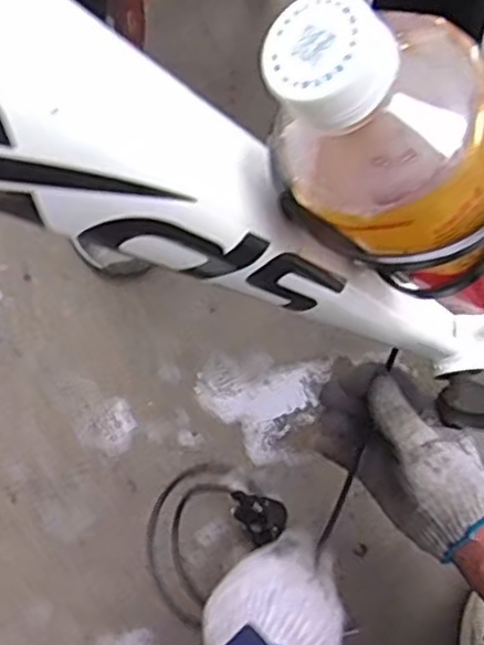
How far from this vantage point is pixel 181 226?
0.768 feet

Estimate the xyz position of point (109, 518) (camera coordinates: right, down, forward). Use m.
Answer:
(-0.139, 0.207, 0.787)

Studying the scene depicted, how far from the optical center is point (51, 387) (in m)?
0.83

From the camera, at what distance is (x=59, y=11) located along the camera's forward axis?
194 mm

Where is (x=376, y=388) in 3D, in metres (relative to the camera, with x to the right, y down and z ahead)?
(0.100, 0.049, 0.564)

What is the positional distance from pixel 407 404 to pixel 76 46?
417mm

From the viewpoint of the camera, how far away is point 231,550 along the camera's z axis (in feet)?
2.54

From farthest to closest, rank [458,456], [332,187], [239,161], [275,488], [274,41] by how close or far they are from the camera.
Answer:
1. [275,488]
2. [458,456]
3. [239,161]
4. [332,187]
5. [274,41]

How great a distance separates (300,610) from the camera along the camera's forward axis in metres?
0.50

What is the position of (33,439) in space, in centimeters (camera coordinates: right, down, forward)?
(-22.4, 12.6, 80.7)

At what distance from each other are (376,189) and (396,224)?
0.058 ft

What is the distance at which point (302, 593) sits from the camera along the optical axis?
19.99 inches

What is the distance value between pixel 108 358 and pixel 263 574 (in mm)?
392

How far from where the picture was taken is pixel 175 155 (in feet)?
0.76

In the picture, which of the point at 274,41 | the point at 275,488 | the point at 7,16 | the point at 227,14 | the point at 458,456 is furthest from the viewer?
the point at 227,14

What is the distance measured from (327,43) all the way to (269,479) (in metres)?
0.66

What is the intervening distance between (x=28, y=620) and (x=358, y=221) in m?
0.65

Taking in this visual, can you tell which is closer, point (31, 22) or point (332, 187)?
point (31, 22)

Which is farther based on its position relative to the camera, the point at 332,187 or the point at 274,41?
the point at 332,187

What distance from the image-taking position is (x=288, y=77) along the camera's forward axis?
195mm

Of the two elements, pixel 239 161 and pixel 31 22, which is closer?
pixel 31 22

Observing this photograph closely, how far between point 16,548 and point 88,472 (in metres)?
0.11

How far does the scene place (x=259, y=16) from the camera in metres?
1.05
